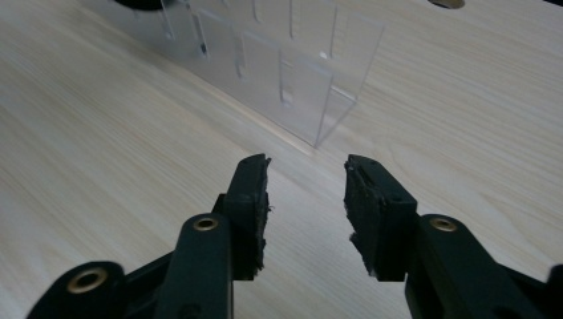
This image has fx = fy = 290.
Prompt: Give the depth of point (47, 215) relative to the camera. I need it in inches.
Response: 7 inches.

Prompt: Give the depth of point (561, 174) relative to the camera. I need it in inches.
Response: 9 inches.

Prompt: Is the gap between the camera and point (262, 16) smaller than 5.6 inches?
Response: Nope.

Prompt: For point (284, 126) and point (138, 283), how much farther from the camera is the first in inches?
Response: 6 inches.

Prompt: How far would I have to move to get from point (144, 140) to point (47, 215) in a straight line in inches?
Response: 3 inches.

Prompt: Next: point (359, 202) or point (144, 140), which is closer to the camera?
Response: Point (359, 202).

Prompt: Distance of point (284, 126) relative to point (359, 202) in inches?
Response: 5 inches.

